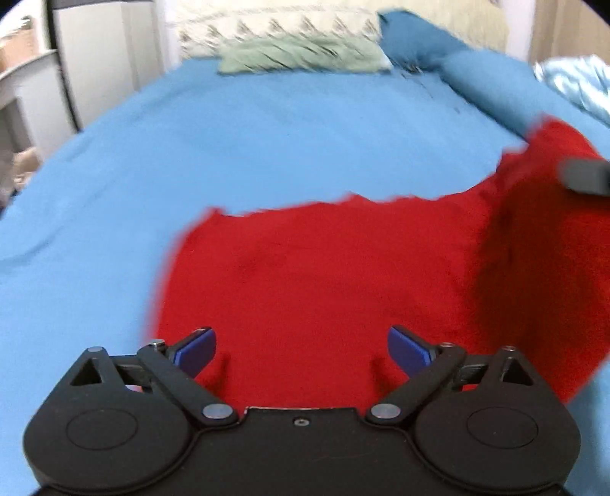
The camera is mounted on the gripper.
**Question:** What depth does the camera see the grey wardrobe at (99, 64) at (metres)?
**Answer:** 0.664 metres.

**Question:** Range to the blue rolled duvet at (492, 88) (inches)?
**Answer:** 21.7 inches.

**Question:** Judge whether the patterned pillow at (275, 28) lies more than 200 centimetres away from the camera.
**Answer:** No.

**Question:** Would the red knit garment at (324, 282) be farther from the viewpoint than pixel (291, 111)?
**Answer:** No.

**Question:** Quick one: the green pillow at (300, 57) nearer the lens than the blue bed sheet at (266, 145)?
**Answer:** No.

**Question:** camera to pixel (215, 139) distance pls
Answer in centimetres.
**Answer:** 42.7 centimetres.

